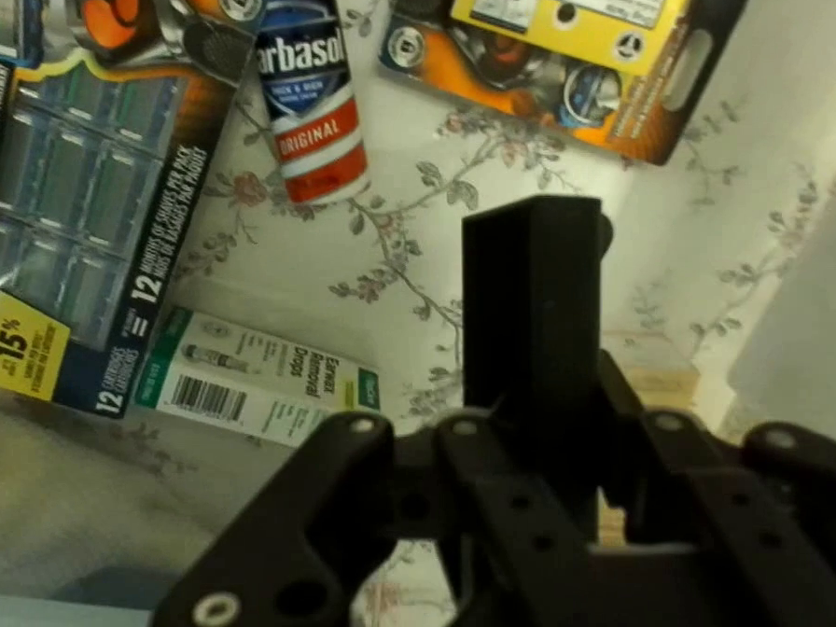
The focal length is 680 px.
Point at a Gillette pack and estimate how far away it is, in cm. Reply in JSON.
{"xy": [581, 48], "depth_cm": 25.3}
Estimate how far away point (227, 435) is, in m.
0.34
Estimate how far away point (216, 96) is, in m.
0.26
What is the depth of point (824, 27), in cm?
28.9
